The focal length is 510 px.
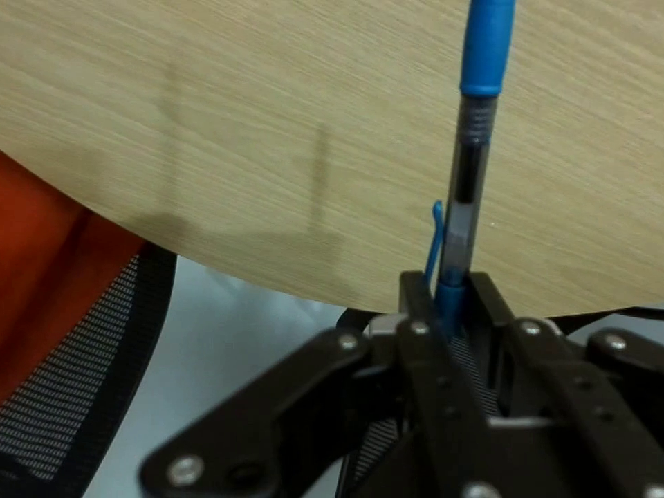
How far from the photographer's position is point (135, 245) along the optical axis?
58.8 cm

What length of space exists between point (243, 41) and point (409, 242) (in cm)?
24.9

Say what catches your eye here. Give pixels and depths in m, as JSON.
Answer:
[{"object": "pen", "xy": [473, 156], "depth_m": 0.141}]

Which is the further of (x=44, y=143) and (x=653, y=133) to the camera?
(x=44, y=143)

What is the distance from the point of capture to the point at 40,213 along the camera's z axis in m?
0.464

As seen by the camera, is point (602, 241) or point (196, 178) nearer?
point (196, 178)

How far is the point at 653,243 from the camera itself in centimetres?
47.8

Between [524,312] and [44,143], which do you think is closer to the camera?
[44,143]

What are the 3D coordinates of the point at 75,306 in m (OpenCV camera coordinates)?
(-0.264, 0.059, 0.535)

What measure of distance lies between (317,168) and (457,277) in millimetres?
279

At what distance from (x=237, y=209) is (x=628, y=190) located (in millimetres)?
342

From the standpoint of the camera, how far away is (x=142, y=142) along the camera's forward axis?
0.406 metres

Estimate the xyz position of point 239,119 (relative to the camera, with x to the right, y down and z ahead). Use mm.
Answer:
(-69, -97, 384)

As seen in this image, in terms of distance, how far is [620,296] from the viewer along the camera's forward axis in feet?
1.799

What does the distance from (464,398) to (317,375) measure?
31 millimetres

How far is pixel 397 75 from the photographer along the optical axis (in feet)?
1.142

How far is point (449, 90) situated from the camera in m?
0.357

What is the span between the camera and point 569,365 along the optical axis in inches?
4.01
